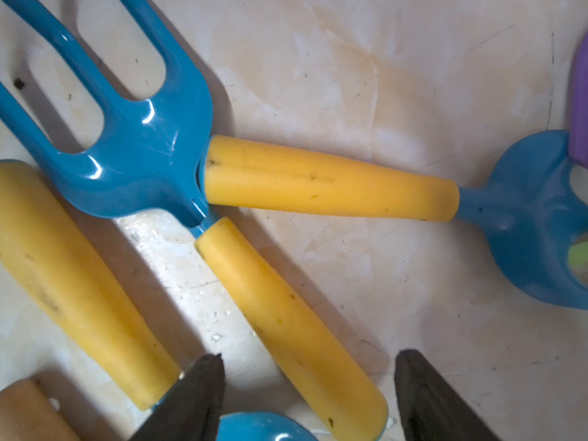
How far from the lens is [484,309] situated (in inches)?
5.42

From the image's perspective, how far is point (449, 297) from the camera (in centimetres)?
13.7

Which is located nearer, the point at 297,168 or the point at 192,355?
the point at 297,168

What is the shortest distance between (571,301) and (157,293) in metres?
0.182

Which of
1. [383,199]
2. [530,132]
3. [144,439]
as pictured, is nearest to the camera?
[144,439]

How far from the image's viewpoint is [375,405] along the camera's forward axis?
0.116m

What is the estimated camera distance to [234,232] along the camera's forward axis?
11.6 centimetres

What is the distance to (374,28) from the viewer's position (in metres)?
0.128

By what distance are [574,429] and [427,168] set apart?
14.5 centimetres

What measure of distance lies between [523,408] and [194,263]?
174 millimetres

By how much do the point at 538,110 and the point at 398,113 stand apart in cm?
6.9

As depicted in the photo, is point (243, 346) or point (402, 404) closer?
point (402, 404)

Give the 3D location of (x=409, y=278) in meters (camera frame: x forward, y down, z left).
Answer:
(0.136, 0.025, -0.055)

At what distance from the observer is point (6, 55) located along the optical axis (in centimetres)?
12.4

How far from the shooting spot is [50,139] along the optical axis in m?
0.127

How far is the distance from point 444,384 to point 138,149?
13.0 cm

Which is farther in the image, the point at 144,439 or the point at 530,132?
the point at 530,132

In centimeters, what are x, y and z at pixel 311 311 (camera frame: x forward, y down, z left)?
(12.1, 3.5, -0.8)

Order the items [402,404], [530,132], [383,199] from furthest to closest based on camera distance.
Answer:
[530,132] → [383,199] → [402,404]

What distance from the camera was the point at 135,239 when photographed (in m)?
0.132

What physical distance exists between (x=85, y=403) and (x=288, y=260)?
0.109m

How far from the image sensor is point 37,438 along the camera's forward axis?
4.64 inches

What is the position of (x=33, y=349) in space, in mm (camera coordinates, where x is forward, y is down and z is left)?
(134, 53, 114)
